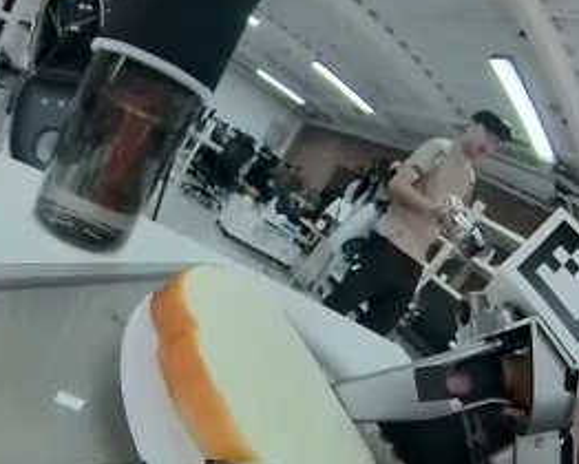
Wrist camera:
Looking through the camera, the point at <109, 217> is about 22.1cm away.
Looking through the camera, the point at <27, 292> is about 14.0cm away.
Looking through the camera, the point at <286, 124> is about 561.2cm away.
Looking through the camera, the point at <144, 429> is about 9.7cm away.
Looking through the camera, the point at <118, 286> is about 20.5cm away.
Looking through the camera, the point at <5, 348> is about 10.3cm away.
